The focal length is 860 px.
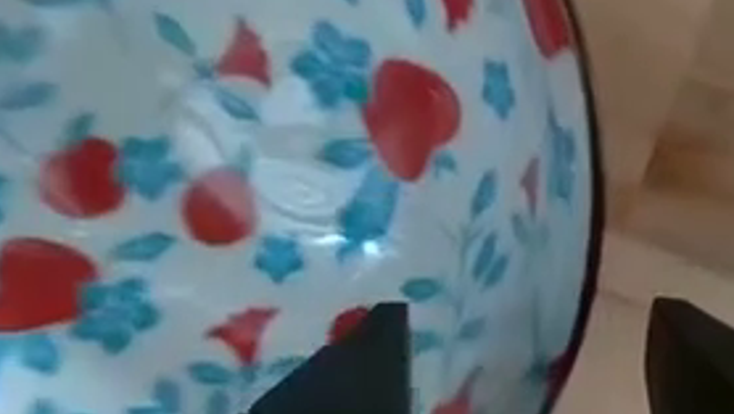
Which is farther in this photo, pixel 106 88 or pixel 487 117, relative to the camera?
pixel 106 88

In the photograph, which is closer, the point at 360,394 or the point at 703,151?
the point at 360,394

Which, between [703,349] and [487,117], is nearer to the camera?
[703,349]

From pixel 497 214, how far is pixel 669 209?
0.132ft

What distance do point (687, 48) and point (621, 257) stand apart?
0.038 m

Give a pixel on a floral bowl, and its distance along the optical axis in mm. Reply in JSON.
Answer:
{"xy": [191, 109], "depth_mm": 158}

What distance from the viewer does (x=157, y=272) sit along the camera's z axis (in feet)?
0.522

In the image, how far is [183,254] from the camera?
0.160 metres

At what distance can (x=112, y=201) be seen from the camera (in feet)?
0.521

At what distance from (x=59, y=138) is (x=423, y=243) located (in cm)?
6.7

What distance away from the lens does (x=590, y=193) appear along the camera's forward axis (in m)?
0.089

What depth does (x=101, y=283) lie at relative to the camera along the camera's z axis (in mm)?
157

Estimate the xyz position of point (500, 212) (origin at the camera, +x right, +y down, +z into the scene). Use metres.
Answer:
(0.019, 0.001, 0.118)

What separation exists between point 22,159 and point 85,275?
0.023 meters

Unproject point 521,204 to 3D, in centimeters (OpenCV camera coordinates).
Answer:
(2.0, 0.0, 11.0)

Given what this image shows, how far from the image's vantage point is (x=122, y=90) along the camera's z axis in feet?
0.509

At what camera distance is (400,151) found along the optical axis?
0.470 feet

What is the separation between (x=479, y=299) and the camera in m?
0.121
